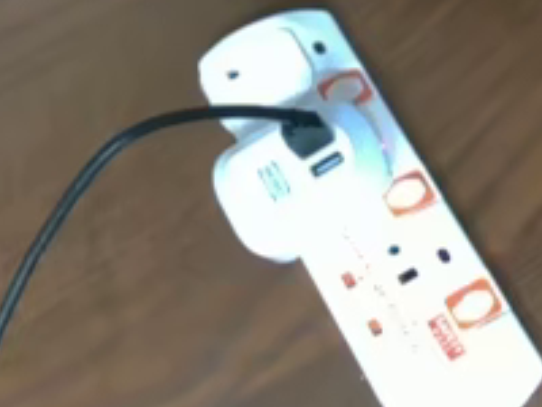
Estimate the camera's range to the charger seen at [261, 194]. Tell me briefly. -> Approximately 35.3 centimetres.
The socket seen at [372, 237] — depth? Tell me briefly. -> About 37.1 centimetres from the camera.
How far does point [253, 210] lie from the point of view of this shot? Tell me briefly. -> Maybe 35.3 centimetres.
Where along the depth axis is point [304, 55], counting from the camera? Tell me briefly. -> Its depth is about 38.9 centimetres.
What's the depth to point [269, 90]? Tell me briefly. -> 38.7 centimetres from the camera.
